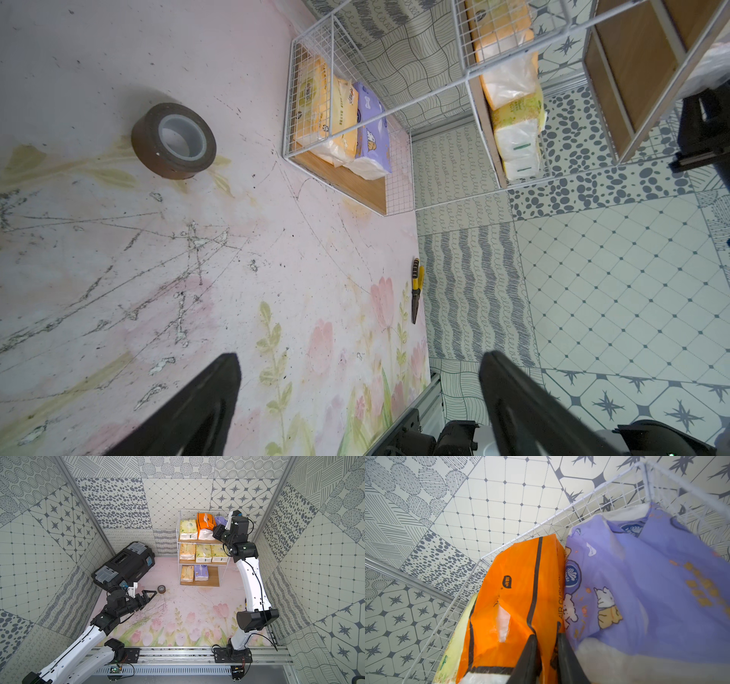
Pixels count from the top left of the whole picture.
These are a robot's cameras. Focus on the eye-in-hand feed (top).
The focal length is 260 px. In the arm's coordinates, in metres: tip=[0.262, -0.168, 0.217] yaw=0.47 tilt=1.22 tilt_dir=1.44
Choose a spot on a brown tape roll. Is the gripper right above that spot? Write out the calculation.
Brown tape roll: at (174, 140)
Where the gripper would land: (139, 355)
Offset right in the picture ≈ -0.030 m (measured in the arm's xy plane; from this camera angle, the point appears right of the landing spot)
Offset up in the picture ≈ 0.162 m
Picture right, in the arm's axes = (cos(yaw), sin(yaw)) = (cos(0.47), sin(0.47)) = (0.892, 0.453)
Picture up, in the arm's axes = (-sin(yaw), cos(yaw)) = (-0.453, 0.892)
Move = offset right * picture right + offset up * picture up = -0.030 * (0.892, 0.453) + 0.162 * (-0.453, 0.892) = (-0.100, 0.131) m
New position = tip + move = (0.262, -0.168) + (-0.100, 0.131) = (0.162, -0.037) m
Length of the move = sqrt((-0.100)^2 + 0.131^2) = 0.165 m
Lined up (within 0.02 m)? 0.165 >= 0.02, so no
